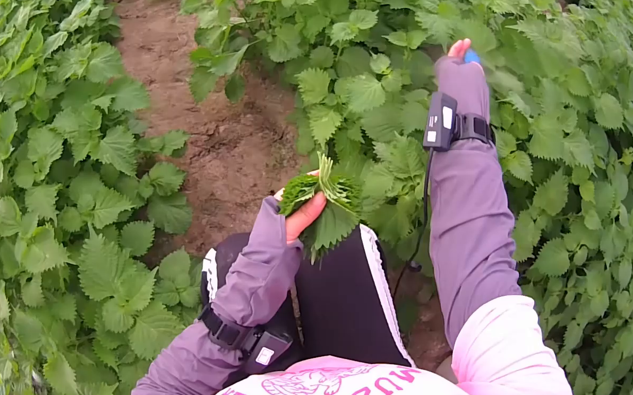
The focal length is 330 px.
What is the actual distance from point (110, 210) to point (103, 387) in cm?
30.3

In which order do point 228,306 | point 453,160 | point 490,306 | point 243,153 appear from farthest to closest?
point 243,153 > point 453,160 > point 228,306 > point 490,306

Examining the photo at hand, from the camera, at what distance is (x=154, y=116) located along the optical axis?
93.6 centimetres

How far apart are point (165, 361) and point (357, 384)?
22.0cm

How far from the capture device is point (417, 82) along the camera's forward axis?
602mm

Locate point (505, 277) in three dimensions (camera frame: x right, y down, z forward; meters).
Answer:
(0.188, 0.086, 0.281)

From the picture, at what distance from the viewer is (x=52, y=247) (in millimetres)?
355

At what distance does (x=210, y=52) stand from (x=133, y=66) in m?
0.435

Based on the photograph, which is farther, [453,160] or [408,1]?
[408,1]

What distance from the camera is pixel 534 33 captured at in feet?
1.468

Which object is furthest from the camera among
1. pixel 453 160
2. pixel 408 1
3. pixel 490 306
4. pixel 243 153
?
pixel 243 153

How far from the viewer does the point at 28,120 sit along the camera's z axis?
20.26 inches

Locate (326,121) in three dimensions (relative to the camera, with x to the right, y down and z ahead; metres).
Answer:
(0.021, -0.147, 0.620)

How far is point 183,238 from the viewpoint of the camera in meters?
0.841

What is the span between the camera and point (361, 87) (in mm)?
509

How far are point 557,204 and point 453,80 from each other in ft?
0.899

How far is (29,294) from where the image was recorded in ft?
1.143

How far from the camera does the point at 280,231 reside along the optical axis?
0.343 meters

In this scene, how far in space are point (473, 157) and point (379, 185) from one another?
0.555 feet

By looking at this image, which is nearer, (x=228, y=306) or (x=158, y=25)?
(x=228, y=306)

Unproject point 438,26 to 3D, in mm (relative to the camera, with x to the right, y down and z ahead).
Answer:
(225, -294, 496)

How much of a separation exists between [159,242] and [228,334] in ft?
1.959

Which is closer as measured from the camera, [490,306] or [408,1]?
[490,306]
